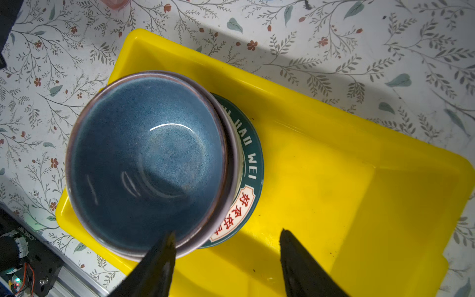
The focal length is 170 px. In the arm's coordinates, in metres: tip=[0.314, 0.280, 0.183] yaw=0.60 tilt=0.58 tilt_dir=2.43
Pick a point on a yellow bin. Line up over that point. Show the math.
Yellow bin: pixel (368, 193)
Going straight down, the gripper lands at: (243, 195)
Error right in the image ≈ 0.168 m
Error up in the image ≈ 0.000 m
Image right, in the arm's axes = (cos(yaw), sin(yaw)) = (cos(0.60), sin(0.60)) = (0.825, 0.565)
Image up, in the arm's axes = (-sin(yaw), cos(yaw)) = (-0.565, 0.825)
Move = error right × image right + error up × image up = 0.168 × (0.825, 0.565) + 0.000 × (-0.565, 0.825) = (0.139, 0.095) m
Target = tip + move = (0.314, 0.280) + (0.139, 0.095) = (0.453, 0.375) m
Length of the move = √(0.139² + 0.095²) = 0.168 m
Already lined up (within 0.02 m)? 0.168 ≥ 0.02, so no
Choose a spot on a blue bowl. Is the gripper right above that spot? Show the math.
Blue bowl: pixel (147, 172)
Going straight down, the gripper lands at: (243, 195)
Error right in the image ≈ -0.108 m
Error up in the image ≈ 0.029 m
Image right, in the arm's axes = (cos(yaw), sin(yaw)) = (cos(0.60), sin(0.60)) = (0.825, 0.565)
Image up, in the arm's axes = (-sin(yaw), cos(yaw)) = (-0.565, 0.825)
Move = error right × image right + error up × image up = -0.108 × (0.825, 0.565) + 0.029 × (-0.565, 0.825) = (-0.105, -0.037) m
Target = tip + move = (0.314, 0.280) + (-0.105, -0.037) = (0.209, 0.243) m
Length of the move = √((-0.105)² + (-0.037)²) = 0.111 m
Lined up (within 0.02 m)? 0.111 ≥ 0.02, so no
